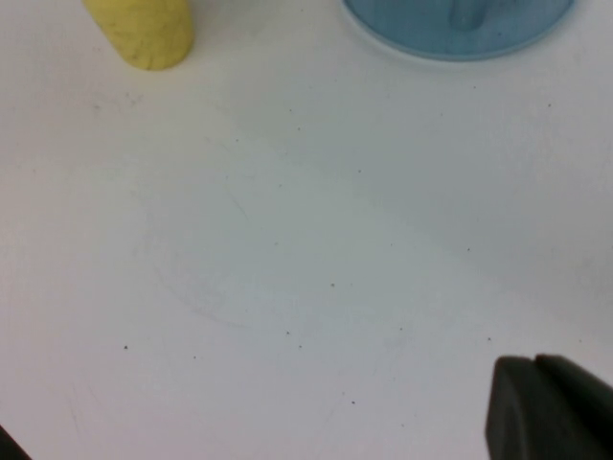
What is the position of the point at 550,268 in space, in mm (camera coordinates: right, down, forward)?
(151, 19, 350)

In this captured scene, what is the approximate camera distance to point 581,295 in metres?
0.342

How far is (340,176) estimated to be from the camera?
38.8cm

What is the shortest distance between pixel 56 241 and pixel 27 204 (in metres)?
0.039

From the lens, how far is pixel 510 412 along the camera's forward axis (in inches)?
3.90

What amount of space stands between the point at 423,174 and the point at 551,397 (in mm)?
297

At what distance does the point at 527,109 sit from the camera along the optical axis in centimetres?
39.6

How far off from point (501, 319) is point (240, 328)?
0.154 meters

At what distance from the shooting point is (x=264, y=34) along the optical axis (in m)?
0.445

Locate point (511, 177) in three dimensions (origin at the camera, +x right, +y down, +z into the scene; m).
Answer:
(0.138, -0.038, 0.376)

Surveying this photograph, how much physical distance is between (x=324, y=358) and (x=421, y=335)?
59mm

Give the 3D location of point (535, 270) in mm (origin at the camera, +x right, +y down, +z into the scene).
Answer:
(143, 21, 351)

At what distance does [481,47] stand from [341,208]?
0.155 meters

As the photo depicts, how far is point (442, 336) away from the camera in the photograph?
33.8 centimetres

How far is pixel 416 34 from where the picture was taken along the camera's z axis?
41.9 cm

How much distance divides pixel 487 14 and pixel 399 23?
61mm

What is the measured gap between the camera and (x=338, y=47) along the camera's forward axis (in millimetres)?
432

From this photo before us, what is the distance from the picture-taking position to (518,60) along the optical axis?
41.1 centimetres
